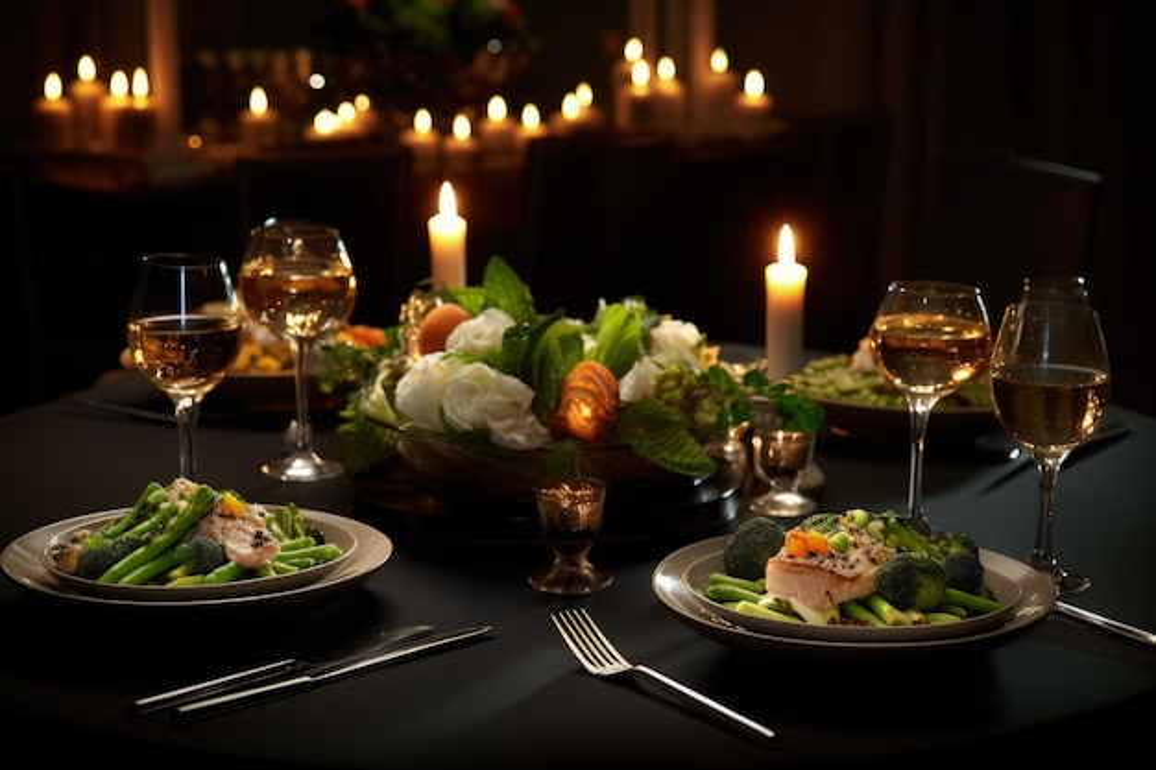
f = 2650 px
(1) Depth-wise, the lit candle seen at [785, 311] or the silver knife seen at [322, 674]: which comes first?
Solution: The silver knife is nearer the lens.
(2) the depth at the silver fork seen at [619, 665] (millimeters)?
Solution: About 1757 mm.
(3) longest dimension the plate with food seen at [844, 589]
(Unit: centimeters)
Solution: around 26.4 cm
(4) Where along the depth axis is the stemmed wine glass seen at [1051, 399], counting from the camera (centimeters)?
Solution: It's about 194.2 cm away.
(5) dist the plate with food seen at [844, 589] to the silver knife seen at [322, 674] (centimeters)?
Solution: Just about 34.7 cm.
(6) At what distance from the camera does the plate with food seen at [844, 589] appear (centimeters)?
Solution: Approximately 174.2 cm.
